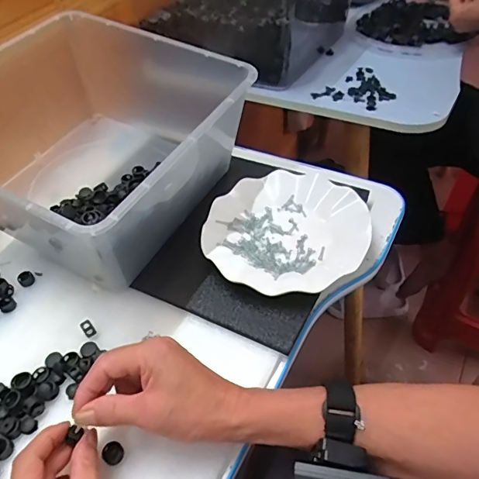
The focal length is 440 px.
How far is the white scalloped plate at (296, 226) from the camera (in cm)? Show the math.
Edge pixels: (200, 233), (371, 233)
True span: about 19.8 cm
Span in pixels = 371 - 200 = 171 px
Depth = focal length * true span / span in pixels = 440 * 19.8 / 171 = 50.9 cm
